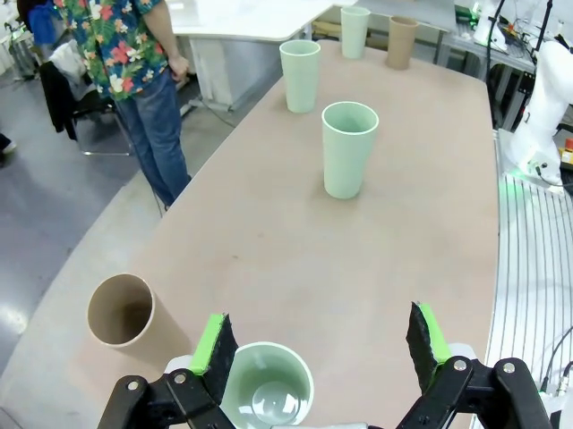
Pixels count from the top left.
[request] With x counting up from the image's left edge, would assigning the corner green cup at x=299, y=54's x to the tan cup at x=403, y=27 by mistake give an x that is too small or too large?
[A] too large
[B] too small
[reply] [B]
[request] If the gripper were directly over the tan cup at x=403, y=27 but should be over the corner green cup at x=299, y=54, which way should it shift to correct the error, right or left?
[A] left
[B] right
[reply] [A]
